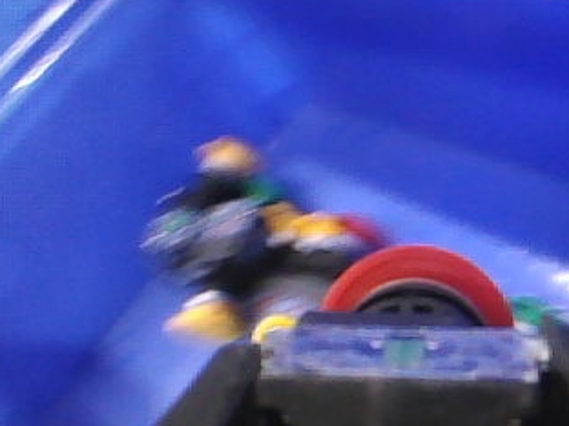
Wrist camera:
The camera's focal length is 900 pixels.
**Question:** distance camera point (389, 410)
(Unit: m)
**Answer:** 0.103 m

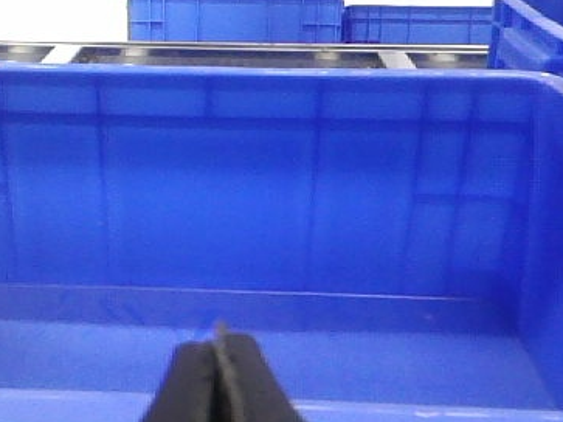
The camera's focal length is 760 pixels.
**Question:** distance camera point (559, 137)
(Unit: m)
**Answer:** 0.451 m

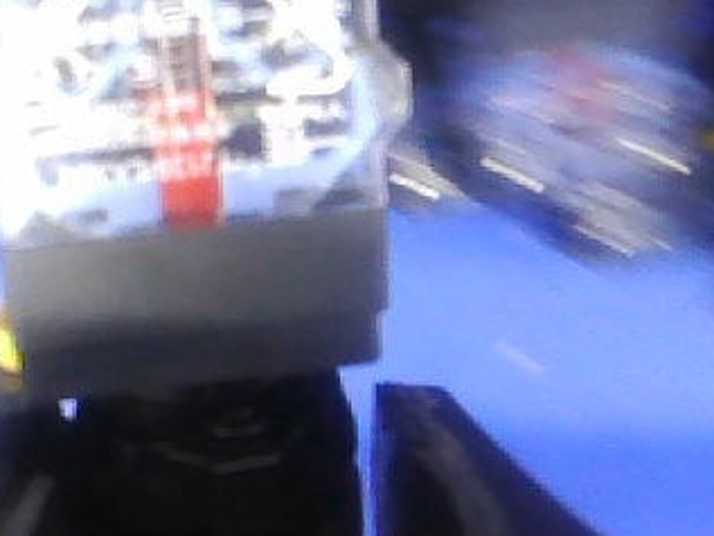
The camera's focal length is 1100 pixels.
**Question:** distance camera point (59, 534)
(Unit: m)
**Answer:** 0.107 m

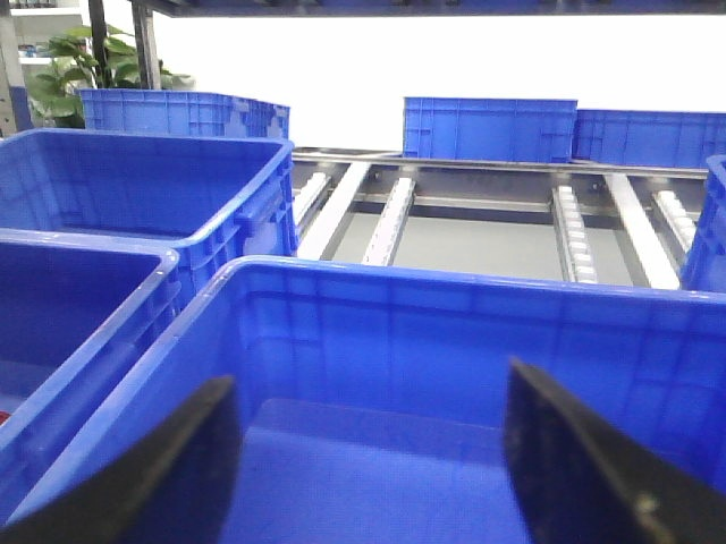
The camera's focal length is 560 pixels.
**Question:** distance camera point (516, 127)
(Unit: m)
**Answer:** 1.408 m

